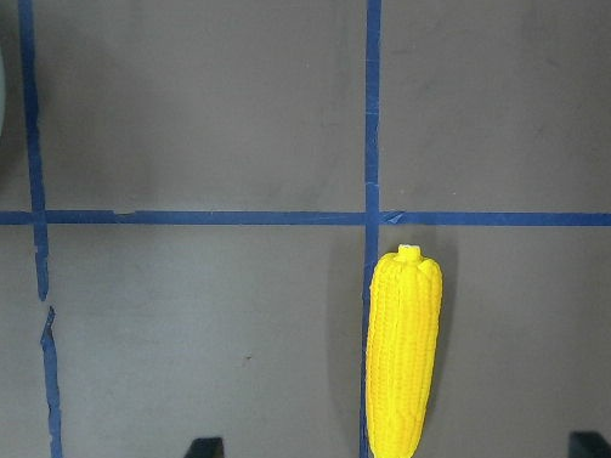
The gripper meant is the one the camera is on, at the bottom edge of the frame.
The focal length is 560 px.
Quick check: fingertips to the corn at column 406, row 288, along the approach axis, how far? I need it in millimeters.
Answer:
223
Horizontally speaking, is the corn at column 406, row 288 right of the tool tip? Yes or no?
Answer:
yes
